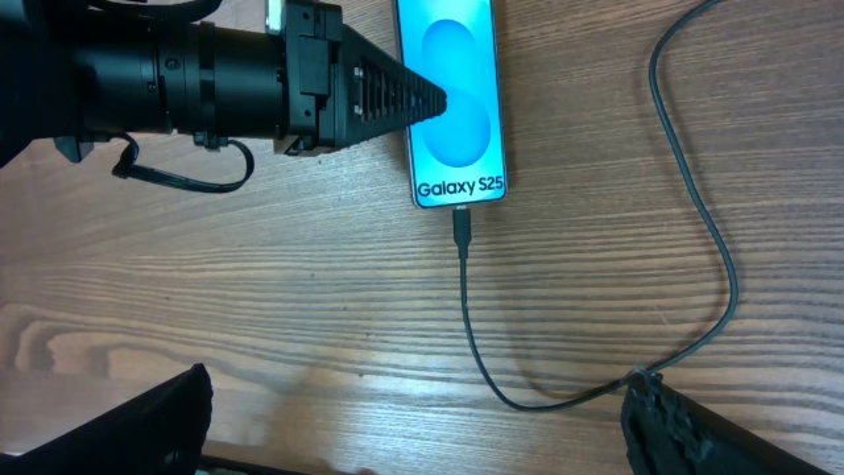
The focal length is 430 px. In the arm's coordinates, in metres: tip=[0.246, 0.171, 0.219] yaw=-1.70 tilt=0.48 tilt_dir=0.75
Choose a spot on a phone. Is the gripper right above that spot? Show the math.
Phone: at (443, 27)
Where the gripper would land: (539, 247)
Error right in the image ≈ -0.062 m
Error up in the image ≈ 0.147 m
Image right, in the arm's axes = (cos(yaw), sin(yaw)) = (cos(-1.70), sin(-1.70)) = (-0.129, -0.992)
Image up, in the arm's axes = (-sin(yaw), cos(yaw)) = (0.992, -0.129)
Move = error right × image right + error up × image up = -0.062 × (-0.129, -0.992) + 0.147 × (0.992, -0.129) = (0.154, 0.043) m
Target = tip + move = (0.246, 0.171) + (0.154, 0.043) = (0.400, 0.214) m
Length of the move = √(0.154² + 0.043²) = 0.160 m
Lined up (within 0.02 m)? 0.160 ≥ 0.02, so no
